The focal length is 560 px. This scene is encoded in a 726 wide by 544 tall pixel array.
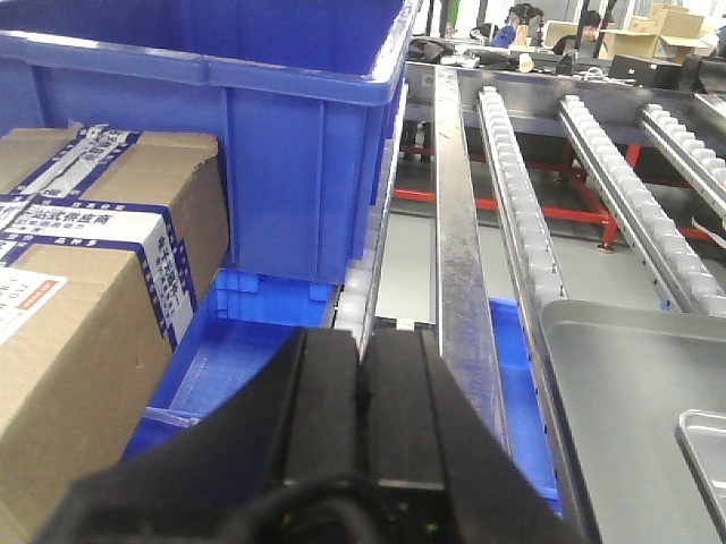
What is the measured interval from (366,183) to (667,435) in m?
0.257

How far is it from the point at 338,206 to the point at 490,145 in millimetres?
484

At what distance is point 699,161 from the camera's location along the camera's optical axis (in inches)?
30.42

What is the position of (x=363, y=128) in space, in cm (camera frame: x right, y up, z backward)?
(0.9, 7.8, -36.8)

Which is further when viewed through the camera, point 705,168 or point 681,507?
point 705,168

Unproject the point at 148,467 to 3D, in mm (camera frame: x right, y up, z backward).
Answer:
(-24, -26, -67)

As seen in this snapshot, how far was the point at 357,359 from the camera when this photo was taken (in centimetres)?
10.5

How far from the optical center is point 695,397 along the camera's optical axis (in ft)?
1.240

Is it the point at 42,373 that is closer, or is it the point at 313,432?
the point at 313,432

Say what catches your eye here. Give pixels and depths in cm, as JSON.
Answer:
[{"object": "cardboard carton", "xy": [92, 285], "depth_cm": 25.4}]

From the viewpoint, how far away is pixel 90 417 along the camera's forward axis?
25.2cm

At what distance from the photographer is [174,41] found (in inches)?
29.69

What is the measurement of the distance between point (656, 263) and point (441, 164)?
10.20 inches

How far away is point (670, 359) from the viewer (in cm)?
40.9

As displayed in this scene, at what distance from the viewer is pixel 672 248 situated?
0.571 metres

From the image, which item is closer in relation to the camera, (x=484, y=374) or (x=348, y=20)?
(x=484, y=374)

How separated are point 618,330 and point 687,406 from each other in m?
0.075

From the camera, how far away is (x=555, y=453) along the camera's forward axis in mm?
352
